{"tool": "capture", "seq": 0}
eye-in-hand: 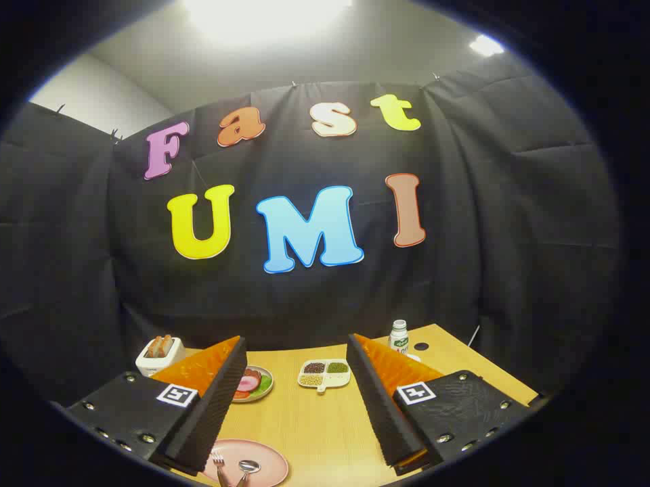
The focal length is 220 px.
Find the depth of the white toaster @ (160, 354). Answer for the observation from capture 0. 44.4cm
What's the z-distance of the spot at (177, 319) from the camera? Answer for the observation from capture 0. 77.6cm
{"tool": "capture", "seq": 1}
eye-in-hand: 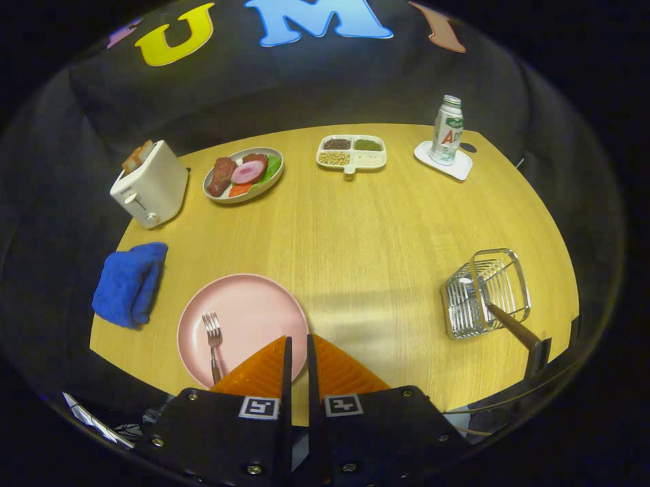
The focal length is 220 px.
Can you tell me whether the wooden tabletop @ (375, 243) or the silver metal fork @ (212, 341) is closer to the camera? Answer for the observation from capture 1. the silver metal fork
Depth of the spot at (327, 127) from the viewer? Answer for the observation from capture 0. 92.0cm
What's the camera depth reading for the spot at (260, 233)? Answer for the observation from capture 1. 39.8cm
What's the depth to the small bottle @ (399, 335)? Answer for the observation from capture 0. 57.9cm
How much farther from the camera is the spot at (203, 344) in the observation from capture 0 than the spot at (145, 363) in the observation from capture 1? 53.6cm
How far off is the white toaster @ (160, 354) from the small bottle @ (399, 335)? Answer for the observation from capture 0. 72.7cm
